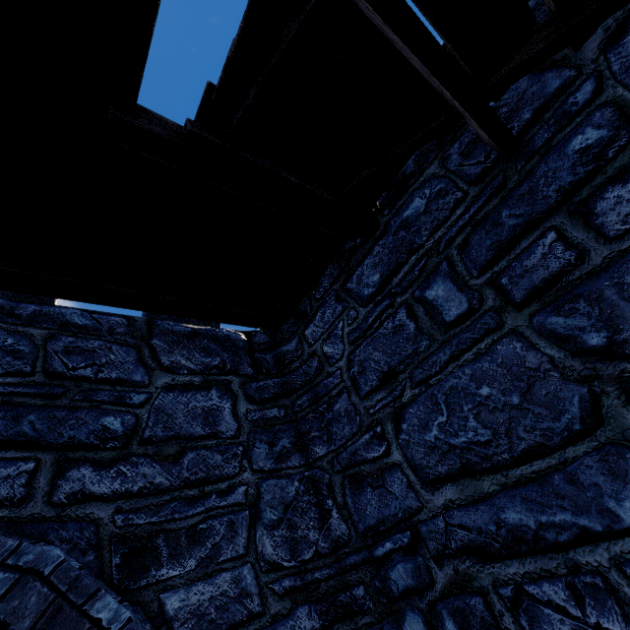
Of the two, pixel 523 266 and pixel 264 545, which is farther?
pixel 264 545

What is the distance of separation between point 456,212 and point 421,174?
0.53m

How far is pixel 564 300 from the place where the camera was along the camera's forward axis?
1724 mm

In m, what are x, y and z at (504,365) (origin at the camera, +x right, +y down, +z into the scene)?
(1.15, 0.31, 1.91)

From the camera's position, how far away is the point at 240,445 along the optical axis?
9.39 ft

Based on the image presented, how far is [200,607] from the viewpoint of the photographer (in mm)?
1986

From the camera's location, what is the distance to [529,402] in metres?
1.78

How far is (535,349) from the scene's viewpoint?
1792 millimetres

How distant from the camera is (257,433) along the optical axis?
3.04m

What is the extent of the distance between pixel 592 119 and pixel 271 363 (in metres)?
3.25

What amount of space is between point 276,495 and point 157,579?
3.31ft

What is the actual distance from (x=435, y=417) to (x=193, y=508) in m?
1.88

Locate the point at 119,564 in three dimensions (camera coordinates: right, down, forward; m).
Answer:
(-1.19, 1.52, 1.92)

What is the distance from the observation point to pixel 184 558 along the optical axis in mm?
2105

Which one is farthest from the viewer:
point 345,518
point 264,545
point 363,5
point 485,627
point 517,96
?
point 345,518

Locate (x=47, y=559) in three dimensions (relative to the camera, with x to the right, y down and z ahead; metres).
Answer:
(-1.45, 1.33, 1.71)

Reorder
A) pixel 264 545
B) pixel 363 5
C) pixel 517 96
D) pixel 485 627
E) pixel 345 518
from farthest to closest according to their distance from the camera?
1. pixel 345 518
2. pixel 264 545
3. pixel 517 96
4. pixel 485 627
5. pixel 363 5

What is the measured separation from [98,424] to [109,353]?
2.16 feet

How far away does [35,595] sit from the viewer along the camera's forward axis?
1605 mm

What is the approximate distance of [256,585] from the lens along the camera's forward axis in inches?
87.6

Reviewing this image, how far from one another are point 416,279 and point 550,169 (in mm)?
1040

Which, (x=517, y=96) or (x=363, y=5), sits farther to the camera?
(x=517, y=96)

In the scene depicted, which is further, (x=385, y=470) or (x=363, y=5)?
(x=385, y=470)
